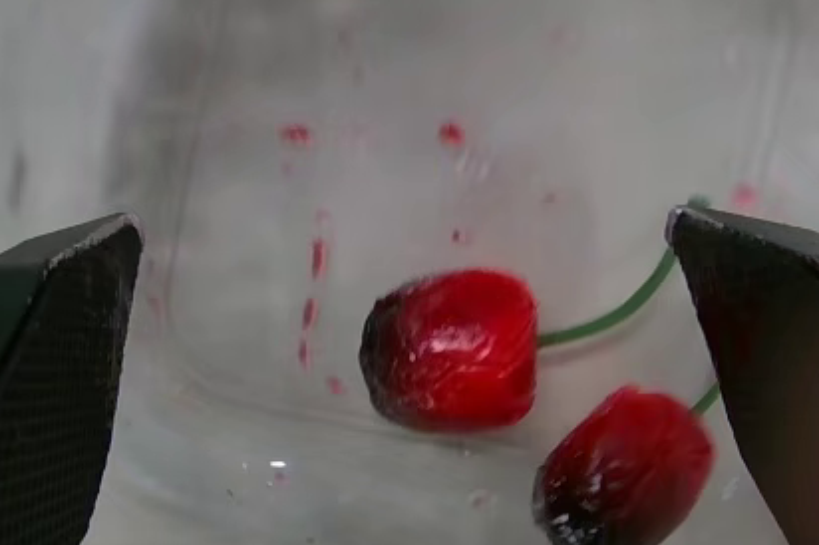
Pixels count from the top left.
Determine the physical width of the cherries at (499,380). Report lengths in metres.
0.028 m
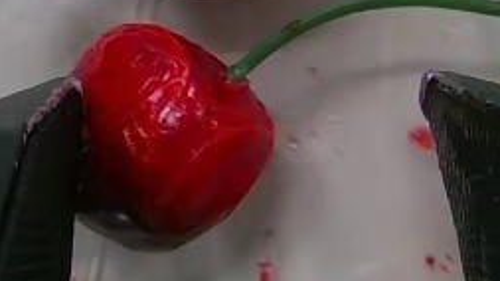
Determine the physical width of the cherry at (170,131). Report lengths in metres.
0.028 m
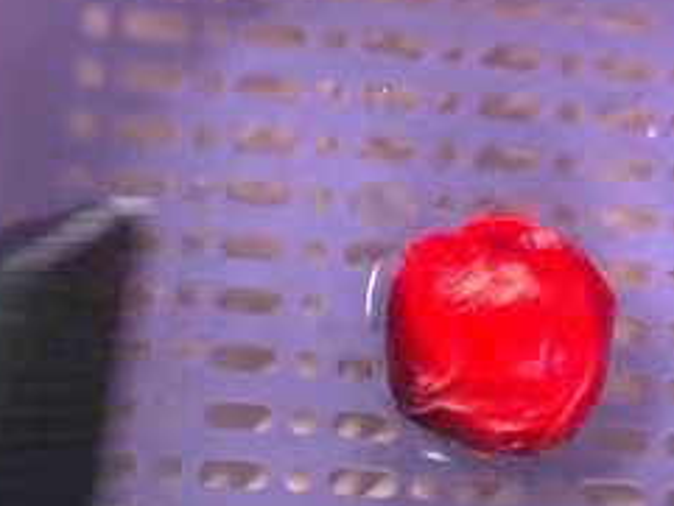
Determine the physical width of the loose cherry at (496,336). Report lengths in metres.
0.031 m
